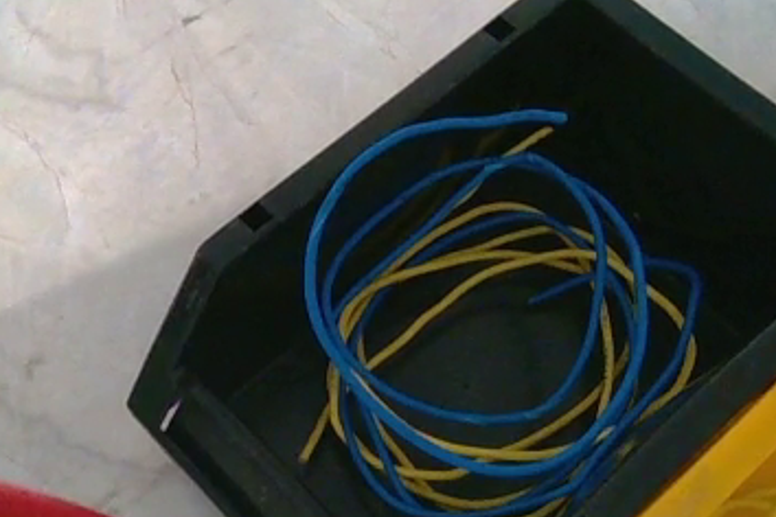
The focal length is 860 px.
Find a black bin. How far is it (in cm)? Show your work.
Position in the image: (728, 189)
Endpoints: (346, 134), (676, 473)
Size in the image = sqrt((676 - 346)^2 + (473 - 134)^2) = 473 px
Physical size ≈ 11.9 cm
Distance from the camera = focal length * physical size / size in the image = 860 * 11.9 / 473 = 21.6 cm
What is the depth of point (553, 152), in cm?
27.2
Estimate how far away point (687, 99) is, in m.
0.234
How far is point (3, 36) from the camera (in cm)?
35.7
